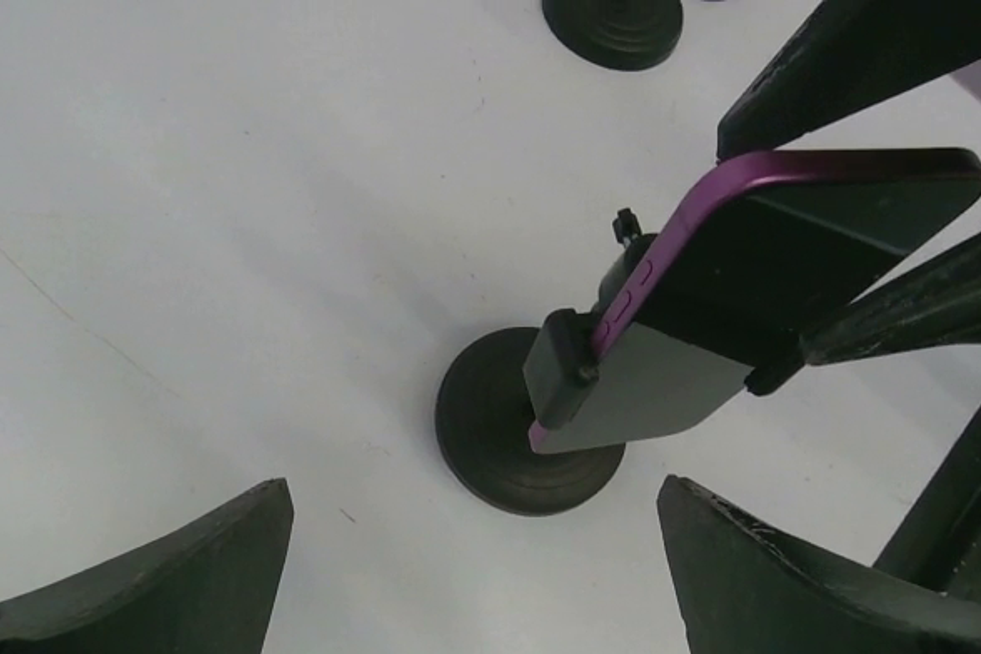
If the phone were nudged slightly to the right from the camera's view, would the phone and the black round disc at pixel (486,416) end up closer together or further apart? further apart
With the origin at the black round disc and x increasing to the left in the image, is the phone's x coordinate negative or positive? negative
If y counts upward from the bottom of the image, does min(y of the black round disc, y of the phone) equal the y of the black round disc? yes
